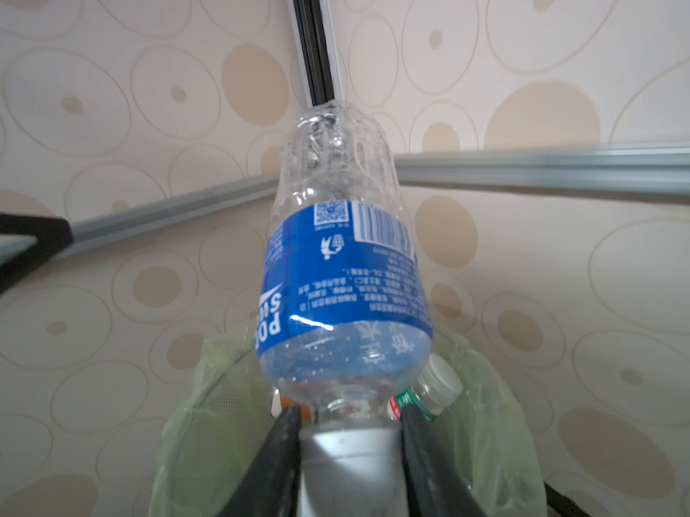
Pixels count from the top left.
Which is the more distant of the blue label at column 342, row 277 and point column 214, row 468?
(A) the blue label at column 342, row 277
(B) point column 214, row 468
B
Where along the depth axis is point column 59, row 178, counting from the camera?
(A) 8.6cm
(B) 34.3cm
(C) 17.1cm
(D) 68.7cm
B
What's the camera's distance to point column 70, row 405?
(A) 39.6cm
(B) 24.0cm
A
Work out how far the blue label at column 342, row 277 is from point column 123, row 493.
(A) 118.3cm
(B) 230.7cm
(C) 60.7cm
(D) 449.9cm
C
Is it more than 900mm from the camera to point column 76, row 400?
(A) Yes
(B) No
B
